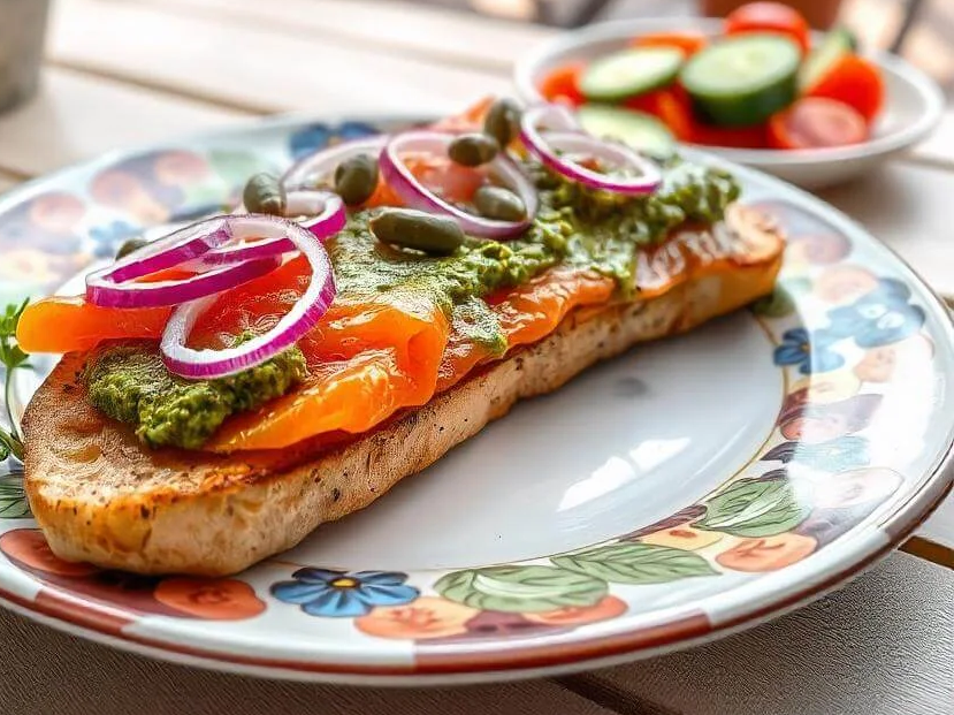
**Question:** Report the depth value at the sliced red onion at (183, 287). (in inches) Answer in a sentence.
**Answer:** In camera coordinates, the sliced red onion at (183, 287) has a depth of 18.1 inches.

**Question:** How wide does the open-faced sandwich at (359, 332) measure? (in inches) Answer in a sentence.
**Answer:** To grasp the open-faced sandwich at (359, 332), the gripper must open about 3.0 inches.

**Question:** Camera-to-open-faced sandwich at (359, 332) range? (in inches) Answer in a sentence.
**Answer:** The open-faced sandwich at (359, 332) is at a depth of 18.1 inches.

**Question:** Calculate the distance from the toasted bread slice at (355, 472) to the open-faced sandwich at (359, 332). (in inches) Answer in a sentence.
**Answer:** The distance of the toasted bread slice at (355, 472) from the open-faced sandwich at (359, 332) is about 1.2 inches.

**Question:** What's the z-distance of the toasted bread slice at (355, 472) from the camera? (in inches) Answer in a sentence.
**Answer:** Looking through the camera, the toasted bread slice at (355, 472) is about 17.8 inches away.

